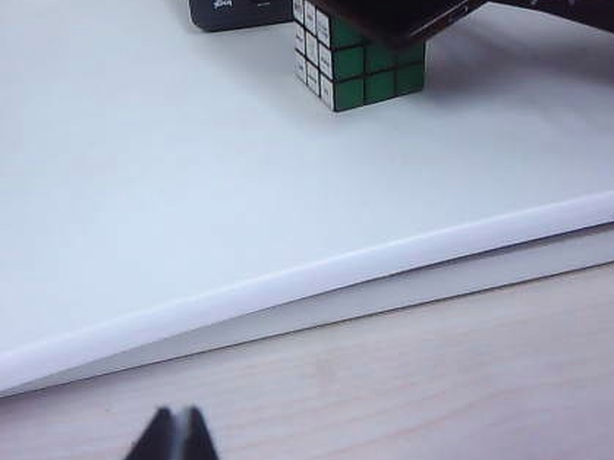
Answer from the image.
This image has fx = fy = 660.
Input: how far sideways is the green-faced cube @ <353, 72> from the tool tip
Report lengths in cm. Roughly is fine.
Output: 7 centimetres to the right
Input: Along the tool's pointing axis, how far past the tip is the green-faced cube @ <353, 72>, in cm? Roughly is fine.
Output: 28 centimetres
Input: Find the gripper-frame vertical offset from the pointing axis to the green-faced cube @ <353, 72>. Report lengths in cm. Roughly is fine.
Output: 6 centimetres down
